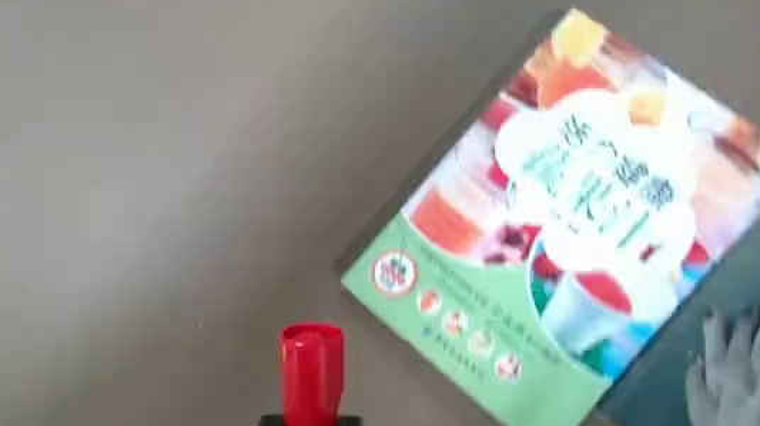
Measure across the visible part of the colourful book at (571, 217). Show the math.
Real span ≈ 24.2 cm
Endpoints: (440, 369), (689, 83)
Span in the image = √((689 − 440)² + (369 − 83)²) = 379 px
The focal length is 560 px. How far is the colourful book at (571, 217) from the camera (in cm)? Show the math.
Distance = focal length × real span ÷ span in the image = 560 × 24.2 ÷ 379 = 35.8 cm
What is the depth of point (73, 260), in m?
0.41
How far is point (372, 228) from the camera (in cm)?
38.3
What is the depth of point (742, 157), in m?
0.34
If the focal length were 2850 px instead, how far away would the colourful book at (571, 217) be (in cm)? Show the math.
Distance = focal length × real span ÷ span in the image = 2850 × 24.2 ÷ 379 = 182.0 cm
